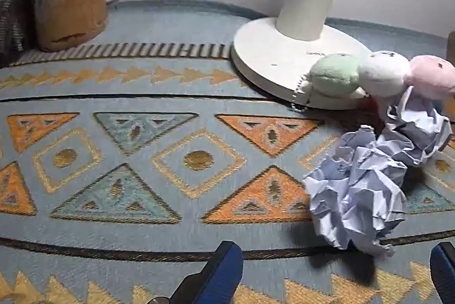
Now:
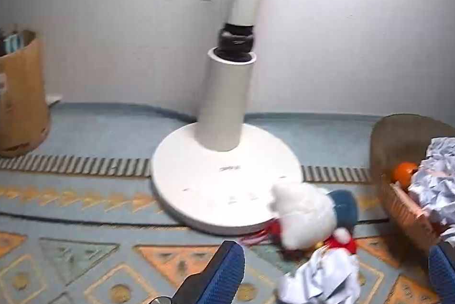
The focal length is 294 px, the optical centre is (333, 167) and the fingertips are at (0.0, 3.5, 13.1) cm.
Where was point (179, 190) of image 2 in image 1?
[268, 64]
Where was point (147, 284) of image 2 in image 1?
[231, 151]
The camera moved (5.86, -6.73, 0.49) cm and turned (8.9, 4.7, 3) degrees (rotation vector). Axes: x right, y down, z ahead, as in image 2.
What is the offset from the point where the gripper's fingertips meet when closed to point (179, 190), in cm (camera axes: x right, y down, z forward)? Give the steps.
In image 1: (268, 64)
Lens distortion: too large to triangulate
Estimated depth ≈ 23.9 cm
Right of the camera ≈ -13.9 cm
Down from the camera ≈ 2.1 cm
Offset = (right, down, depth) - fingertips = (-13.9, 2.1, 23.9) - (0.0, 3.5, 13.1) = (-13.9, -1.4, 10.8) cm
Between the fingers? no
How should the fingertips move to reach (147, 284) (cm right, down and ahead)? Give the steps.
In image 1: (231, 151)
Lens distortion: too large to triangulate
Estimated depth ≈ 17.8 cm
Right of the camera ≈ -14.2 cm
Down from the camera ≈ 8.9 cm
Offset = (right, down, depth) - fingertips = (-14.2, 8.9, 17.8) - (0.0, 3.5, 13.1) = (-14.2, 5.4, 4.7) cm
Between the fingers? no
